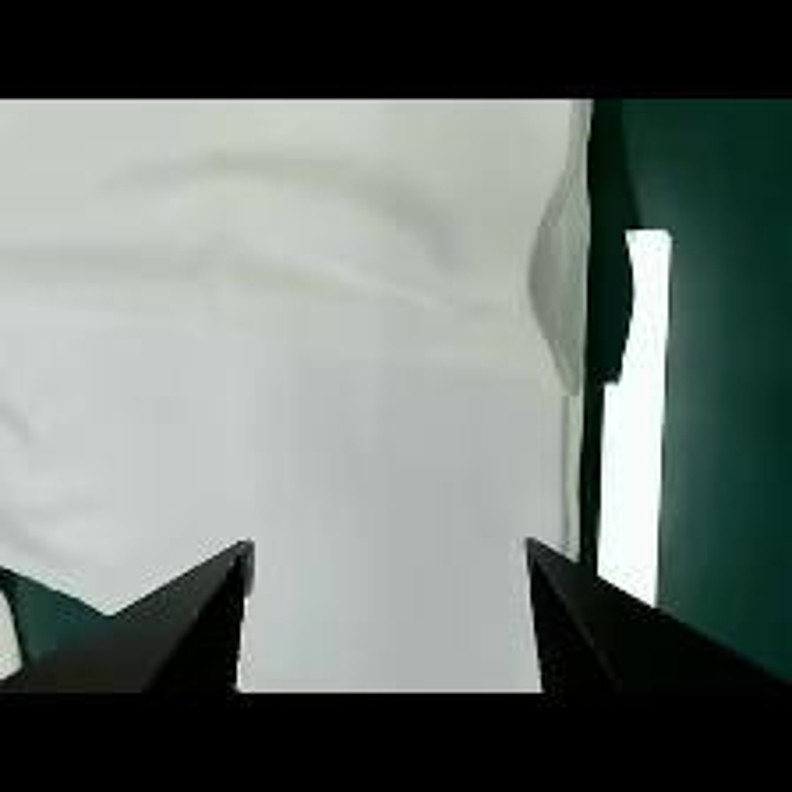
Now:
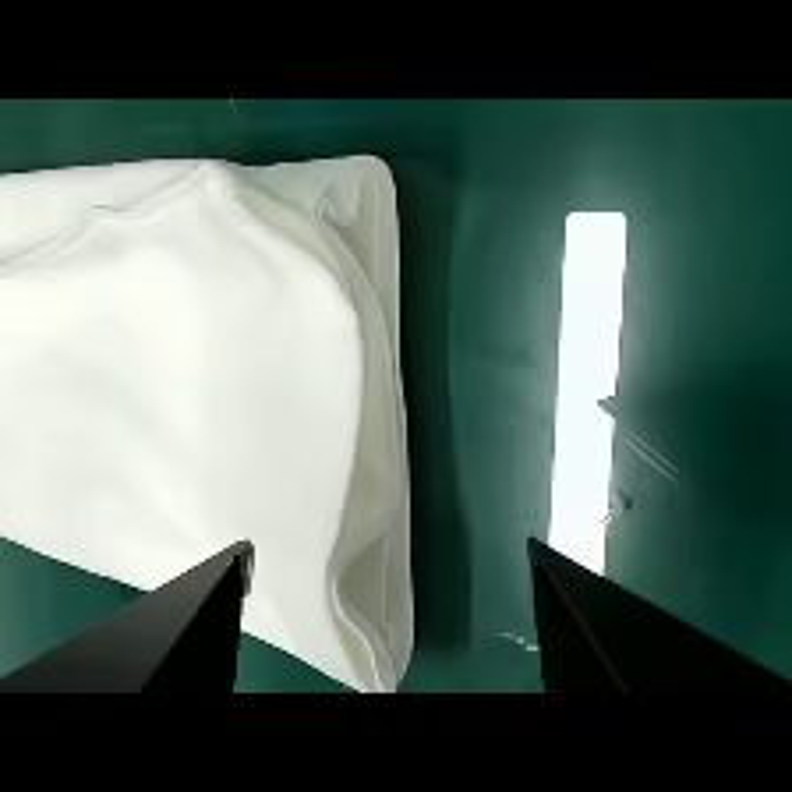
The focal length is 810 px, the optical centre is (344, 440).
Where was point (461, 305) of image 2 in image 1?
out of view
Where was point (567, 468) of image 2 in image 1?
out of view
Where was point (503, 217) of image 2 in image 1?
out of view
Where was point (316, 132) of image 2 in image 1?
out of view
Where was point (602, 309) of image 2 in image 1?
out of view
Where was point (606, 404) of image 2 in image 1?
out of view
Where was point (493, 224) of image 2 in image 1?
out of view
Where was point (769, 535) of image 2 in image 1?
out of view
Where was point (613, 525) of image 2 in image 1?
out of view
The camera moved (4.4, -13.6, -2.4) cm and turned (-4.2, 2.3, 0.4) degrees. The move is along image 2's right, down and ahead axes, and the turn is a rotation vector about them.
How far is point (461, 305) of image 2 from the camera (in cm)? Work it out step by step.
Match in image 1: out of view, so can't triangulate
Estimated depth: about 24.1 cm
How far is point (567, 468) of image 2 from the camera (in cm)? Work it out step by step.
Match in image 1: out of view, so can't triangulate
Estimated depth: about 23.3 cm
